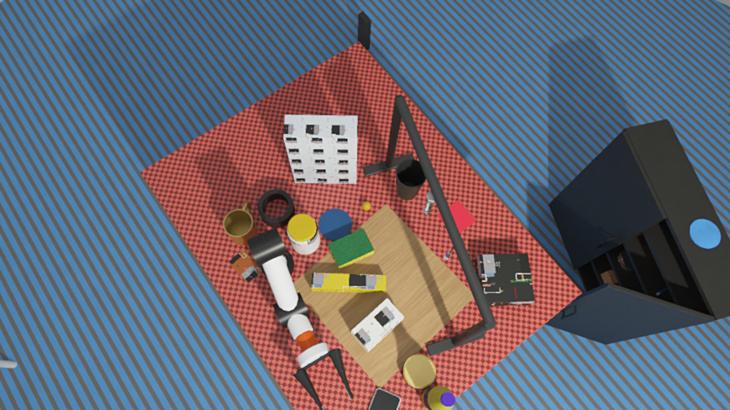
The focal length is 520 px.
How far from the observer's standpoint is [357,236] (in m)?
1.454

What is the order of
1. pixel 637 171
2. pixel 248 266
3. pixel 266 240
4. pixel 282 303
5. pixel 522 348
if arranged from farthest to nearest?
pixel 522 348 > pixel 637 171 > pixel 248 266 > pixel 282 303 > pixel 266 240

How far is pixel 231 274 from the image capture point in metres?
1.444

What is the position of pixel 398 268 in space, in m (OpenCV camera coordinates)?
(0.096, 0.181, 1.461)

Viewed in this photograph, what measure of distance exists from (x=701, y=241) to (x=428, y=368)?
3.517 feet

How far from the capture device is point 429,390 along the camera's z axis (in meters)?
1.246

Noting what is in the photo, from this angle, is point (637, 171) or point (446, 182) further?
point (637, 171)

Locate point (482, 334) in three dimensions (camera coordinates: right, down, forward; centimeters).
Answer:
(31.7, 35.0, 139.1)

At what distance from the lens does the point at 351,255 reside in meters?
1.433

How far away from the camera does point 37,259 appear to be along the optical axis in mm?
2405

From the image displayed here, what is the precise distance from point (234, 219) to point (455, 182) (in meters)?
0.661

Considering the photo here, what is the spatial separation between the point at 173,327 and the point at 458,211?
147.4cm

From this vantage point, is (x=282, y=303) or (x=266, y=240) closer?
(x=266, y=240)

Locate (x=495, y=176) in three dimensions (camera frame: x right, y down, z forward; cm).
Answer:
(66.1, -14.6, 261.1)

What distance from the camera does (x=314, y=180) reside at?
5.008ft

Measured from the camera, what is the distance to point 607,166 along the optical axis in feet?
6.555

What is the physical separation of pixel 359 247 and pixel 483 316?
19.10 inches

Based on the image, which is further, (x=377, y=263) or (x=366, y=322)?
(x=377, y=263)

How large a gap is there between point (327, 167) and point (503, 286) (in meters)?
0.580

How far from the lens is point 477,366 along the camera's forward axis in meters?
1.373

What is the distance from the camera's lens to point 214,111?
270.4cm

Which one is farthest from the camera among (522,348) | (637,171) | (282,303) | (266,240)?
(522,348)

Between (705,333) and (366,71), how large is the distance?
1.971 metres
